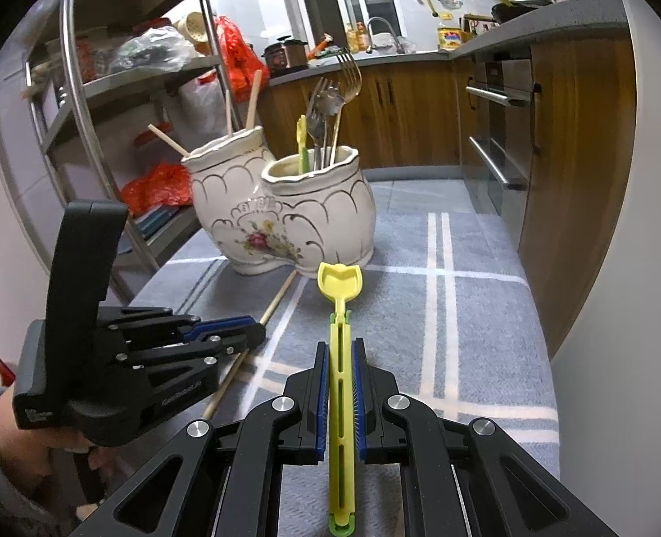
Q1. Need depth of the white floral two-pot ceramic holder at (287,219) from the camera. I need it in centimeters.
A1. 20.5 cm.

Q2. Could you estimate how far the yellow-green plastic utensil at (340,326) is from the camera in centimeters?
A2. 13.2 cm.

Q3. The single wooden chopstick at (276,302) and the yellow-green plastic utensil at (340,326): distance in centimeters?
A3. 11.3 cm.

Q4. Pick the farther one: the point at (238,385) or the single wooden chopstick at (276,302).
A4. The single wooden chopstick at (276,302).

